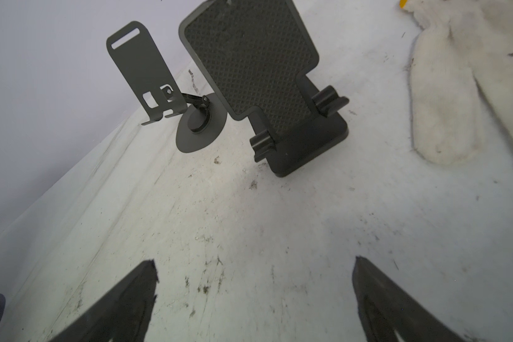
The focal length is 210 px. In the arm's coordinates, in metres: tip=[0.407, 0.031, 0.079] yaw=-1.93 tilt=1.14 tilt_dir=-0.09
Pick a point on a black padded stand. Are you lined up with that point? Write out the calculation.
Black padded stand: at (245, 37)
Going straight down, the gripper lands at: (296, 279)
Error right in the image ≈ 0.016 m (measured in the arm's xy plane; from this camera angle, the point appears left of the landing spot)
Error up in the image ≈ 0.116 m
Image right, in the arm's axes = (cos(yaw), sin(yaw)) = (cos(-1.93), sin(-1.93)) = (-0.352, -0.936)
Image up, in the arm's axes = (-sin(yaw), cos(yaw)) = (0.936, -0.352)
Move = error right × image right + error up × image up = 0.016 × (-0.352, -0.936) + 0.116 × (0.936, -0.352) = (0.103, -0.056) m
Goal = tip + move = (0.407, 0.031) + (0.103, -0.056) = (0.510, -0.025) m
Length of the move = √(0.103² + (-0.056)²) = 0.117 m
Lined up (within 0.02 m)? 0.117 ≥ 0.02, so no
